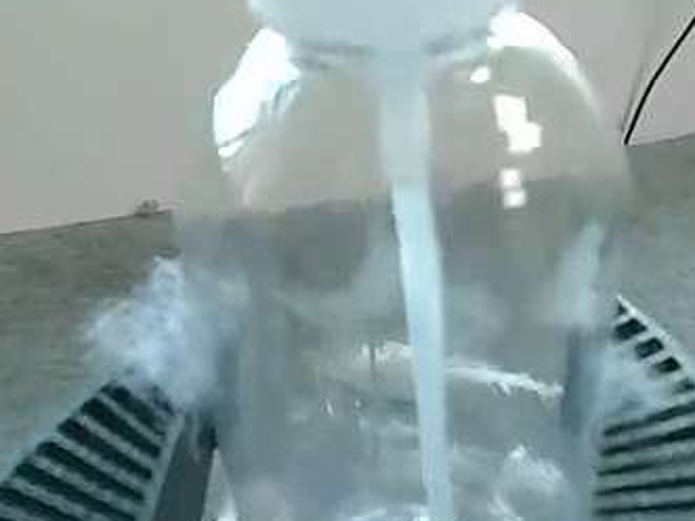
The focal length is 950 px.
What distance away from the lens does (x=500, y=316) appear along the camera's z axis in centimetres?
9.4

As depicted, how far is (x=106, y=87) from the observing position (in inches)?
19.57

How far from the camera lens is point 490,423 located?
0.098 meters

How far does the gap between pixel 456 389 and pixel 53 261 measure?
1.146 ft

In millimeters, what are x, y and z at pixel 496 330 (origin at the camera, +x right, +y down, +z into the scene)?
(15, 7, 95)

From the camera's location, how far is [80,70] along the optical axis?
19.09 inches

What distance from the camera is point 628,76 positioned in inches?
29.31

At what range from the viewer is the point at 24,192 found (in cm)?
49.6

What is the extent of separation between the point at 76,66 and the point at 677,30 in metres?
0.487

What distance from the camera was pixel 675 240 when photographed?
1.643ft

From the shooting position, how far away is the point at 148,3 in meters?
0.490

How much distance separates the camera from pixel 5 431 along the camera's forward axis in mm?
321

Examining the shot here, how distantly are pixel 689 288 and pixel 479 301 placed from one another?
15.52 inches

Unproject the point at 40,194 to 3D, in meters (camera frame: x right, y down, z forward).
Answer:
(-0.166, -0.035, 0.503)

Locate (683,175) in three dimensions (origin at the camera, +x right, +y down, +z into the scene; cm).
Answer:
(19.9, -5.1, 57.6)

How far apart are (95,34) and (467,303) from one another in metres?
0.430
